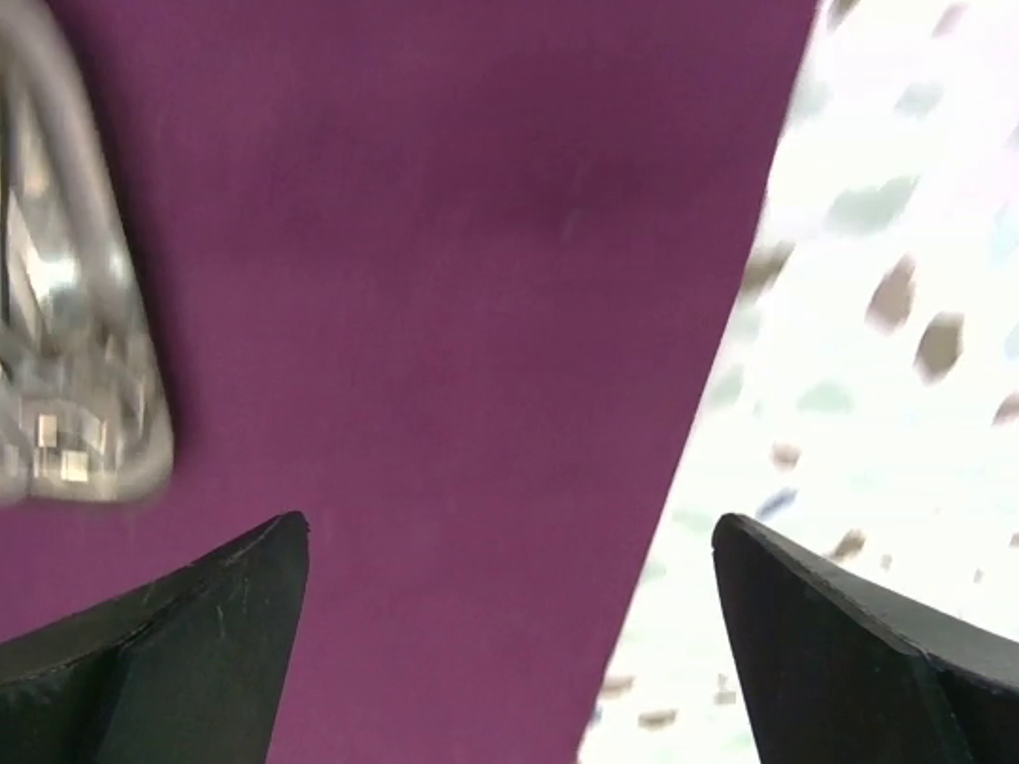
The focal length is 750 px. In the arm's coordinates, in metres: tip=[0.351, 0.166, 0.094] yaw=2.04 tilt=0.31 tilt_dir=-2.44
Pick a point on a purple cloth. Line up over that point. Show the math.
Purple cloth: pixel (440, 215)
Spot straight below the gripper: (532, 359)
Gap right in the image ~ -0.025 m
Gap up in the image ~ 0.042 m
Image right, in the arm's axes = (cos(yaw), sin(yaw)) = (cos(2.04), sin(2.04)) = (-0.452, 0.892)
Image up, in the arm's axes = (-sin(yaw), cos(yaw)) = (-0.892, -0.452)
Move = gap right * image right + gap up * image up = -0.025 * (-0.452, 0.892) + 0.042 * (-0.892, -0.452) = (-0.026, -0.041) m
Goal = tip + move = (0.351, 0.166) + (-0.026, -0.041) = (0.325, 0.125) m
Distance to move = sqrt((-0.026)**2 + (-0.041)**2) = 0.049 m
Lined up to begin with (within 0.02 m)? 0.049 >= 0.02, so no
